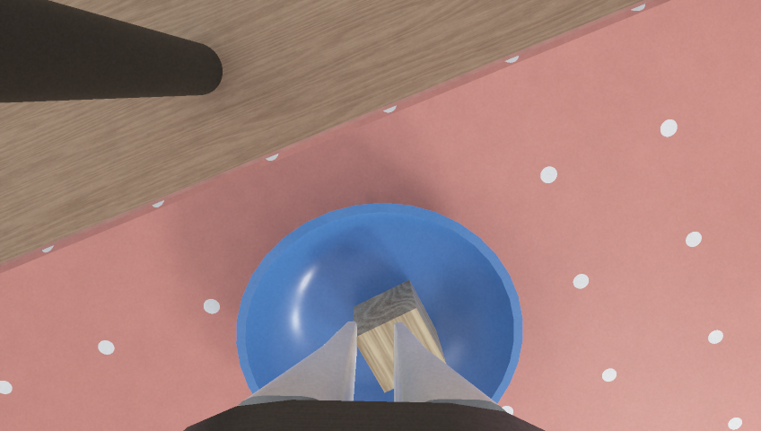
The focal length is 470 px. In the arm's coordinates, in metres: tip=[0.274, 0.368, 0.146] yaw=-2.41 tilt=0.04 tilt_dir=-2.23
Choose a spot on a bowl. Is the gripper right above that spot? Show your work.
Bowl: at (366, 268)
Spot straight below the gripper: (371, 269)
Offset right in the picture ≈ -0.001 m
Offset up in the picture ≈ 0.001 m
Picture right, in the arm's axes = (cos(yaw), sin(yaw)) = (cos(-2.41), sin(-2.41)) = (-0.744, -0.668)
Picture up, in the arm's axes = (-sin(yaw), cos(yaw)) = (0.668, -0.744)
Move = offset right * picture right + offset up * picture up = -0.001 * (-0.744, -0.668) + 0.001 * (0.668, -0.744) = (0.001, 0.000) m
Target = tip + move = (0.274, 0.368) + (0.001, 0.000) = (0.275, 0.368) m
Distance to move = sqrt(0.001^2 + 0.000^2) = 0.001 m
Lined up (within 0.02 m)? 0.001 < 0.02, so yes
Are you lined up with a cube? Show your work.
Cube: at (380, 329)
Spot straight below the gripper: (371, 269)
Offset right in the picture ≈ 0.003 m
Offset up in the picture ≈ -0.010 m
Picture right, in the arm's axes = (cos(yaw), sin(yaw)) = (cos(-2.41), sin(-2.41)) = (-0.744, -0.668)
Picture up, in the arm's axes = (-sin(yaw), cos(yaw)) = (0.668, -0.744)
Move = offset right * picture right + offset up * picture up = 0.003 * (-0.744, -0.668) + (-0.010) * (0.668, -0.744) = (-0.009, 0.005) m
Target = tip + move = (0.274, 0.368) + (-0.009, 0.005) = (0.265, 0.373) m
Distance to move = sqrt((-0.009)^2 + 0.005^2) = 0.010 m
Lined up (within 0.02 m)? 0.010 < 0.02, so yes
